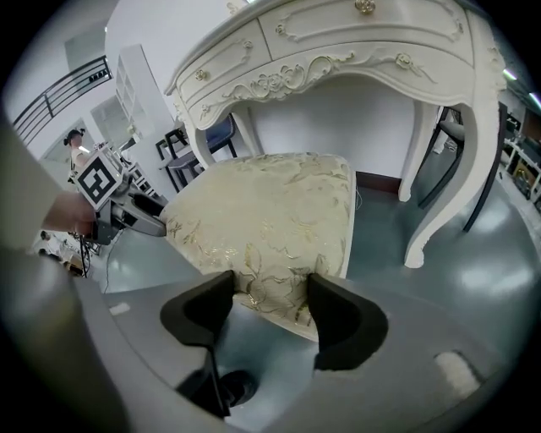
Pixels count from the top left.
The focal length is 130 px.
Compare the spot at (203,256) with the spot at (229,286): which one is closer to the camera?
The spot at (229,286)
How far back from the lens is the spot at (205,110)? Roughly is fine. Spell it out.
Thirty-two centimetres
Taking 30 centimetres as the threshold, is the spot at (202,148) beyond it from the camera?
Yes
